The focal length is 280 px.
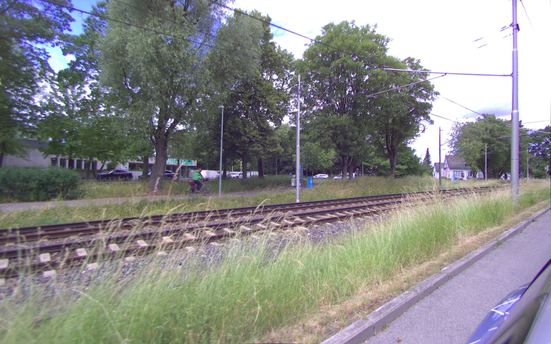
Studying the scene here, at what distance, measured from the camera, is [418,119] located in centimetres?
3776

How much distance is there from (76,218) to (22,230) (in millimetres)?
3216

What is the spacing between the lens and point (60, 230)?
8.92 m

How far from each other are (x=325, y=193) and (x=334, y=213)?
11.6 metres

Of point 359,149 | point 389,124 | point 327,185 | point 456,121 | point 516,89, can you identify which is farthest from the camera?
point 456,121

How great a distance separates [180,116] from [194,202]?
6.26m

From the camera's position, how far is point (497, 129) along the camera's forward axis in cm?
5737

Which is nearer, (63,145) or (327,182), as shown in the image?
(327,182)

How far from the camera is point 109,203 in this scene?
1400 cm

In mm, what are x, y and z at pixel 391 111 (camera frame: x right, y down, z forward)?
(12593, -5773, 29942)

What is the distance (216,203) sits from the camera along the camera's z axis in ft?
57.8

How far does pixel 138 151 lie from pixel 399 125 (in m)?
30.9

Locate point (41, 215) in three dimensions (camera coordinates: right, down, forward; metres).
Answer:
(-9.00, 1.77, 11.12)

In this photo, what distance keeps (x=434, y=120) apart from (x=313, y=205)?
2975 cm

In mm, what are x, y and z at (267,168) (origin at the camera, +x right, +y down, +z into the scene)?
(-1028, 79, 67904)

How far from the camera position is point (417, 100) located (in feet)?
117

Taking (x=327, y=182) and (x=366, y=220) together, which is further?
(x=327, y=182)

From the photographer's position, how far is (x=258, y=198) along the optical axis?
19974 millimetres

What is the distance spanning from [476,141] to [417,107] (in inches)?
904

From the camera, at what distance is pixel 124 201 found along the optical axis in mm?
14422

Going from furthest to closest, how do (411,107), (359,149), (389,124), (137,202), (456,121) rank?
(456,121), (389,124), (411,107), (359,149), (137,202)

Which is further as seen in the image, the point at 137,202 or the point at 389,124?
the point at 389,124

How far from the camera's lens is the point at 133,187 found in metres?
19.3
